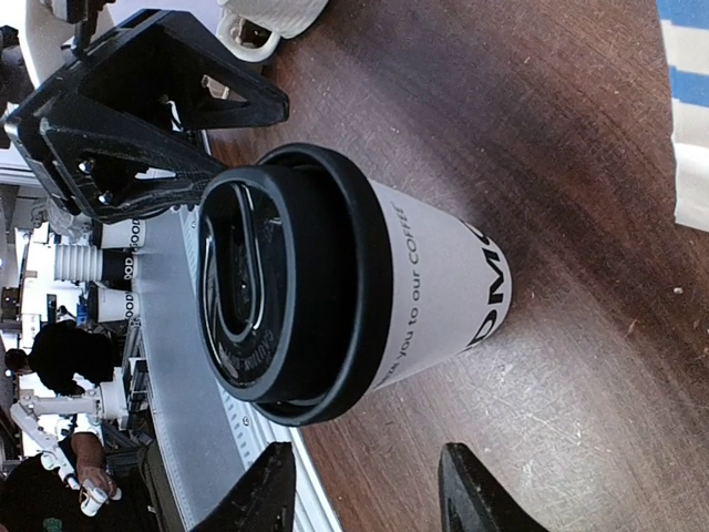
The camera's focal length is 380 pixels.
What depth would a depth sensor at the camera report for the spot at 648,34?
A: 21.7 centimeters B: 6.1 centimeters C: 11.5 centimeters
Answer: C
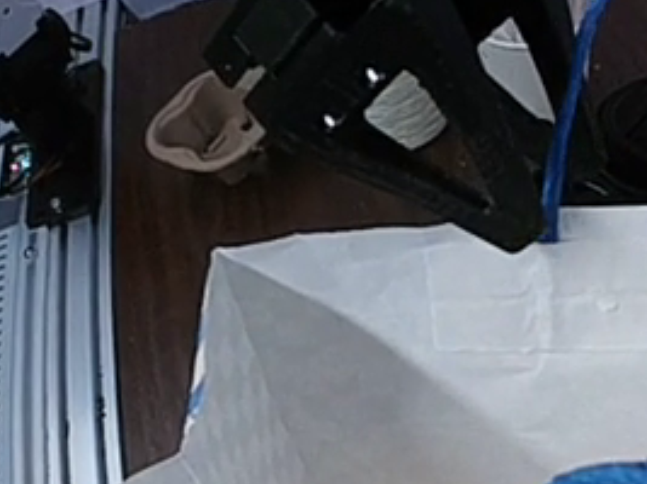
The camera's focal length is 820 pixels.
What depth would a depth sensor at the camera report for the spot at 151,429?
A: 53.5 centimeters B: 14.5 centimeters C: 27.8 centimeters D: 102.9 centimeters
Answer: A
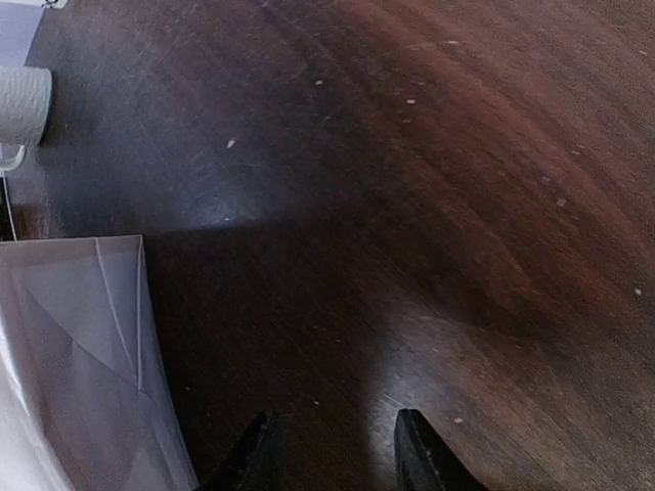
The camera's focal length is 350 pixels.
What depth would a depth sensor at the camera report for the spot at 580,18?
A: 18.1 centimeters B: 3.9 centimeters C: 8.4 centimeters D: 1.8 centimeters
Answer: C
